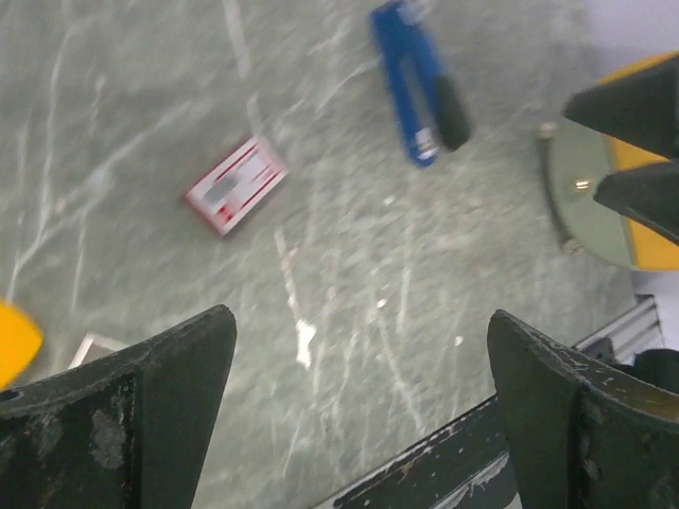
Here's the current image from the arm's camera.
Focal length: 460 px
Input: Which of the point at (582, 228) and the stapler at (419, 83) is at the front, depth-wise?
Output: The stapler at (419, 83).
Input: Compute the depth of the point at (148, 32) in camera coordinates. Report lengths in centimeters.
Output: 32.0 centimeters.
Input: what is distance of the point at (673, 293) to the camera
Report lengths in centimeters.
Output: 71.1 centimeters.
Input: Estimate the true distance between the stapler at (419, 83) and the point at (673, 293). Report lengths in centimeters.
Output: 60.8 centimeters.
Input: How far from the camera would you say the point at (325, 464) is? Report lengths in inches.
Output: 14.3 inches.
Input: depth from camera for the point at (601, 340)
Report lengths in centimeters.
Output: 61.8 centimeters.
